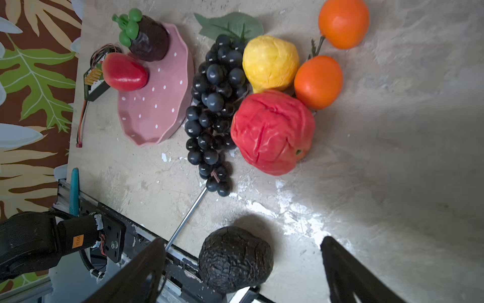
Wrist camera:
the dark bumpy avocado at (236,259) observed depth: 6.3 in
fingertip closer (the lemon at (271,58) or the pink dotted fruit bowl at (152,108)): The lemon
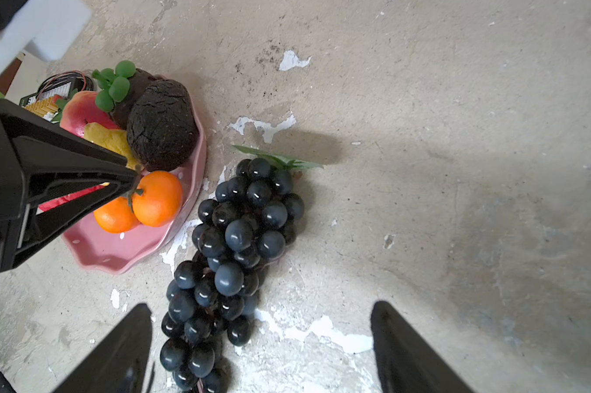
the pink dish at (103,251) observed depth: 11.7 in
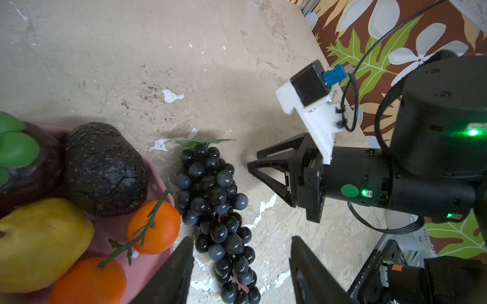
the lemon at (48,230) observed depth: 4.3 in
